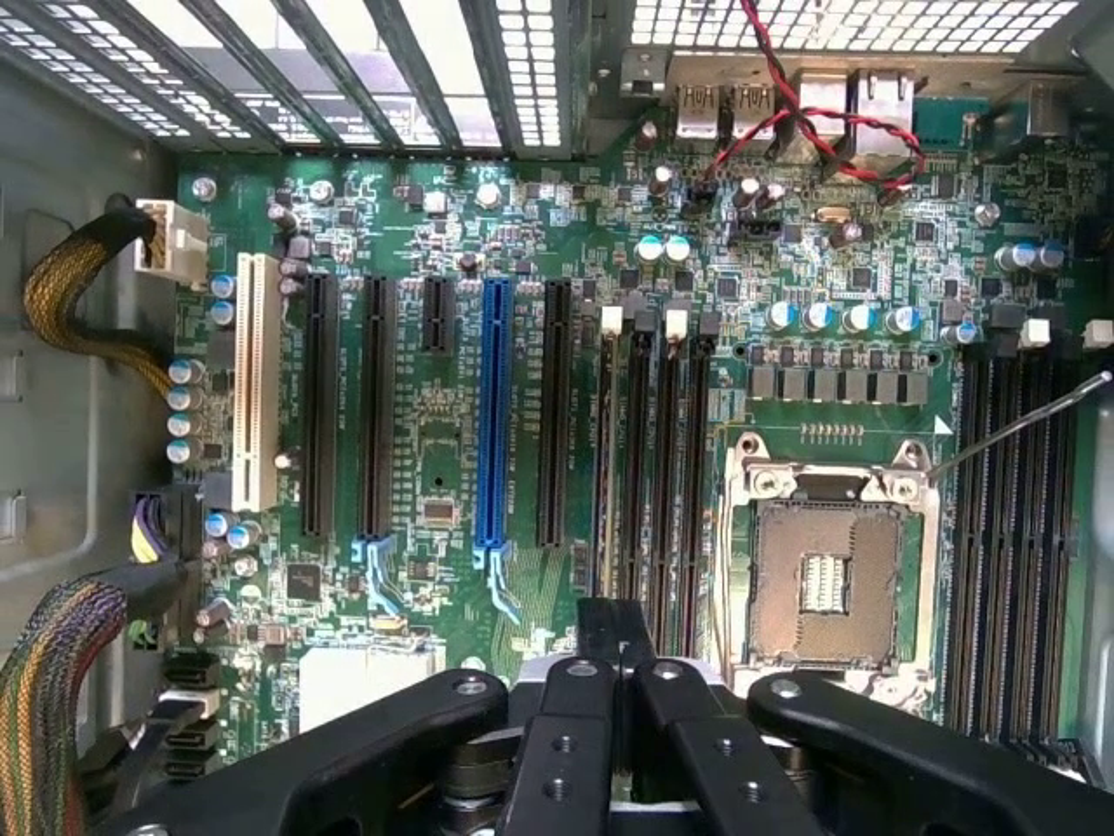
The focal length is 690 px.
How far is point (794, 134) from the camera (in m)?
0.21
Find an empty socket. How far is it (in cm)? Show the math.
Position in the image: (827, 584)
Edges: (819, 662), (832, 505)
Size in the image = √((832 − 819)² + (662 − 505)²) = 158 px
True size ≈ 5.5 cm
Depth = focal length × true size / size in the image = 690 × 5.5 / 158 = 24.0 cm
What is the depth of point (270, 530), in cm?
24.4
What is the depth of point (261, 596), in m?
0.24
